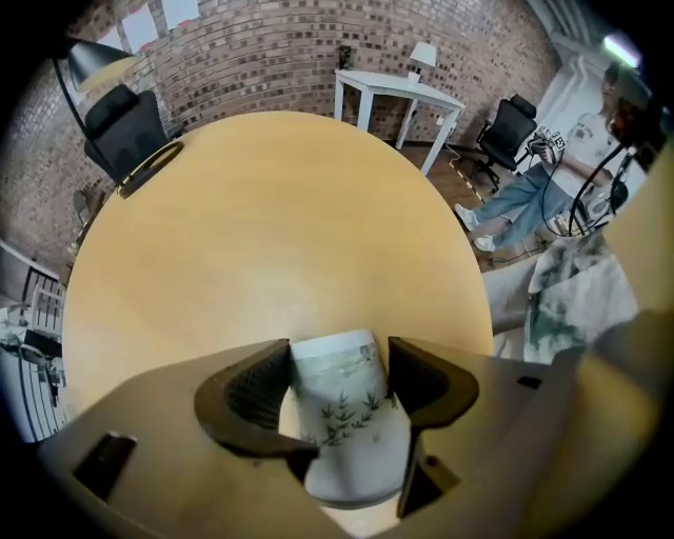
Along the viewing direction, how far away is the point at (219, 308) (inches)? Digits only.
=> 4.7
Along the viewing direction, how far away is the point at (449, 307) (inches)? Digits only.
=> 5.1
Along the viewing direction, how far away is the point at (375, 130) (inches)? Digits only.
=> 50.0
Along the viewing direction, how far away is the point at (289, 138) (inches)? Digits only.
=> 9.0
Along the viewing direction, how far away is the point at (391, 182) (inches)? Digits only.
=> 7.4
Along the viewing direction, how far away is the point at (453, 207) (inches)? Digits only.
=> 48.5
